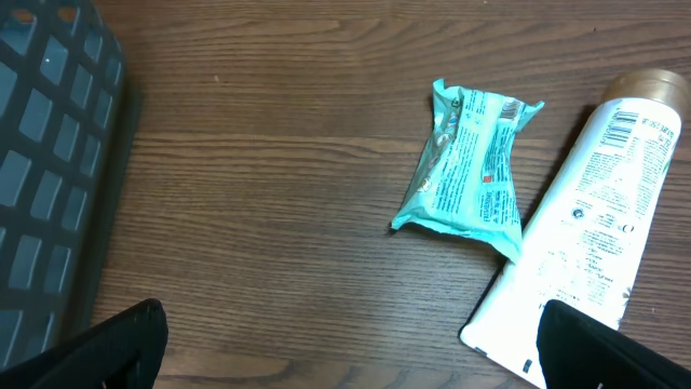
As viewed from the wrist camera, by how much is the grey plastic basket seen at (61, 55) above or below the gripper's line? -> Up by 57 mm.
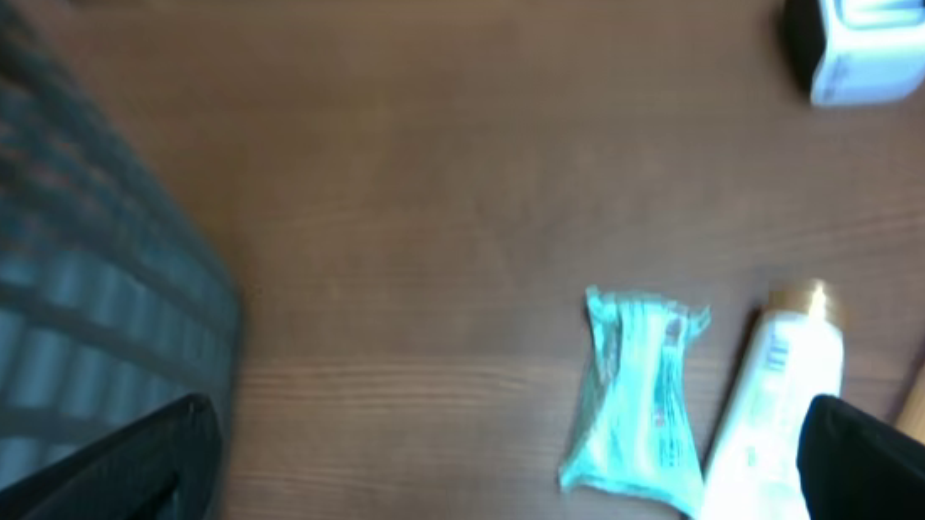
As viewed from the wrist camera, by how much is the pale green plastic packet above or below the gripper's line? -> Down by 181 mm.
